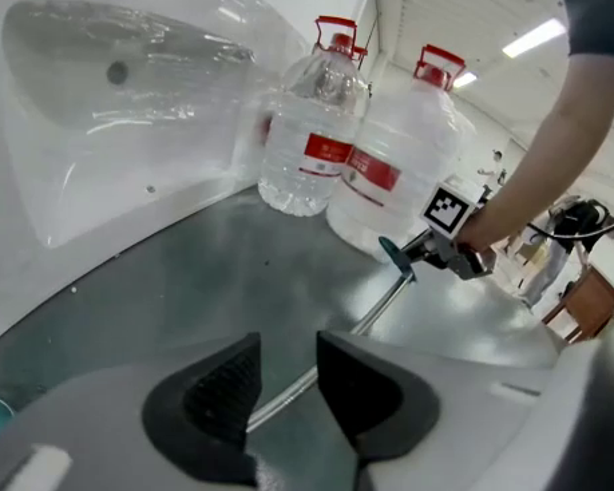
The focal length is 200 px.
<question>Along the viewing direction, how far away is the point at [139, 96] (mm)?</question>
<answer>191 mm</answer>
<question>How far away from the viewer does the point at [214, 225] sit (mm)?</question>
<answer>451 mm</answer>
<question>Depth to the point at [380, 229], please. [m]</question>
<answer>0.512 m</answer>
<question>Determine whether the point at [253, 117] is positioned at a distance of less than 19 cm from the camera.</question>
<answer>no</answer>
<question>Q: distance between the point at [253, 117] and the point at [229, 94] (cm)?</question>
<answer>11.9 cm</answer>
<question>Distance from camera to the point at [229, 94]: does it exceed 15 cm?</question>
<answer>yes</answer>
